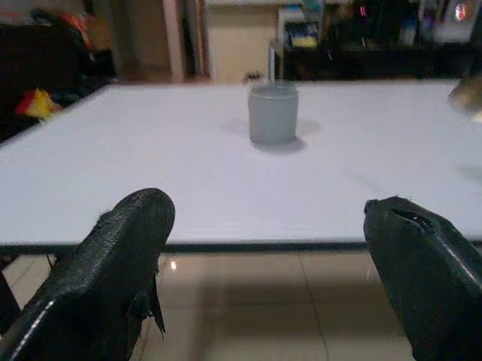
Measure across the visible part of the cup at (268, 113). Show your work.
Physical size ~ 7.3 cm
Edge pixels: (248, 113), (297, 113)
Size in pixels = 297 - 248 = 49 px
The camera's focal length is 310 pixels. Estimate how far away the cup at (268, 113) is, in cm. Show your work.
Depth = focal length * physical size / size in pixels = 310 * 7.3 / 49 = 46.2 cm
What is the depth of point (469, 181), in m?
0.358
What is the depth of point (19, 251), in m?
0.279
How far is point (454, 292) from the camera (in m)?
0.062
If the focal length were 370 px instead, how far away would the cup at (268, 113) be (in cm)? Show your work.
Depth = focal length * physical size / size in pixels = 370 * 7.3 / 49 = 55.1 cm
